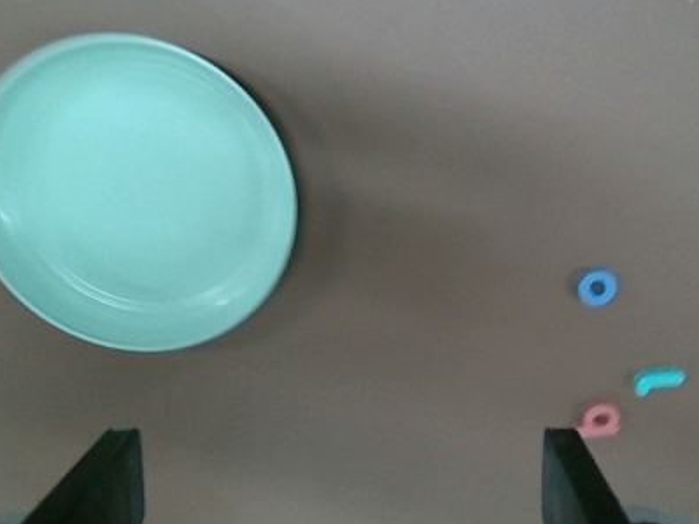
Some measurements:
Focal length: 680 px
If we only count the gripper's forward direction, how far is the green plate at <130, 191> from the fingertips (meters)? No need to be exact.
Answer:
Approximately 0.27 m.
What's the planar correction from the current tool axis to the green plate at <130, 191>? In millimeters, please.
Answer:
The alignment correction needed for the green plate at <130, 191> in gripper coordinates is 152 mm to the left and 36 mm up.
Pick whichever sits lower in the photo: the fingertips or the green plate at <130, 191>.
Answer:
The fingertips are lower in the photo.
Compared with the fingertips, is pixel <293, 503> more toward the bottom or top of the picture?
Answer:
Pixel <293, 503> is nearer the bottom of the picture than the fingertips.
